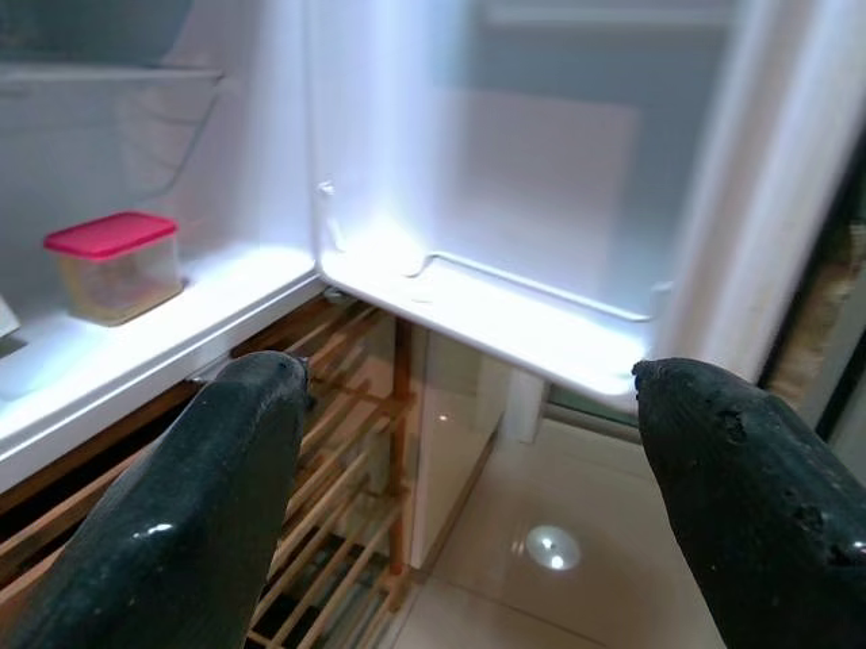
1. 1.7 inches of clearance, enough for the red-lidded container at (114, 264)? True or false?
False
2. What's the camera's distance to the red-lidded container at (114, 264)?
41.1 centimetres
